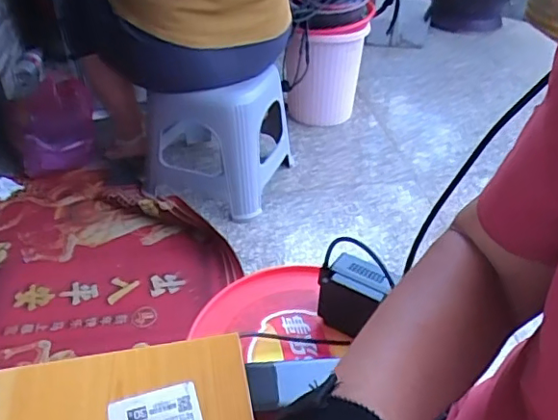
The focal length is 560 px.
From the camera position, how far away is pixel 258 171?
134.8cm

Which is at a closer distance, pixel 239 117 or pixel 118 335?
pixel 118 335

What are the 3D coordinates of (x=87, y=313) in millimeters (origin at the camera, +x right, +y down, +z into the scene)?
(-374, 202, 1089)

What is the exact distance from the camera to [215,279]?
116.6 centimetres

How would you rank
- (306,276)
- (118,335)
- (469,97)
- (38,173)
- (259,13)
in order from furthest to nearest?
(469,97)
(38,173)
(259,13)
(118,335)
(306,276)

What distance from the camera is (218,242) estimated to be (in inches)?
48.71

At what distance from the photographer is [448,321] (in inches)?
11.98

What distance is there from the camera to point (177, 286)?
3.761 ft

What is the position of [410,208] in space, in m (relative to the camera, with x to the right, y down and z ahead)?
(0.318, -0.003, 1.352)

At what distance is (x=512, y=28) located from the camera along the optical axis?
7.848 ft

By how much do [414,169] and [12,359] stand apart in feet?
3.489

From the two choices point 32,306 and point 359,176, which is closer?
point 32,306

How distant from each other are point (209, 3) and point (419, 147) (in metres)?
0.819

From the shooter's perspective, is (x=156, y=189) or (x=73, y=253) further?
(x=156, y=189)

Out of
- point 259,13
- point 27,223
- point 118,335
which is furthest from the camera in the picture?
point 27,223

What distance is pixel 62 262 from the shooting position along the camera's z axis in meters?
1.194

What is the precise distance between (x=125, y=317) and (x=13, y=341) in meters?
0.204

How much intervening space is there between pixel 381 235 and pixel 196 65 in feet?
1.824

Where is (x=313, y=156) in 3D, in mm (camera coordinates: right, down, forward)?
(96, -149, 1562)

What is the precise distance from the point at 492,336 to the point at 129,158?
127.8cm

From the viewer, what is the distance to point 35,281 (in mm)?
1140

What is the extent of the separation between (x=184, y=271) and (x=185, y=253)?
0.164 feet

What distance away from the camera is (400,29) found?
7.353 feet
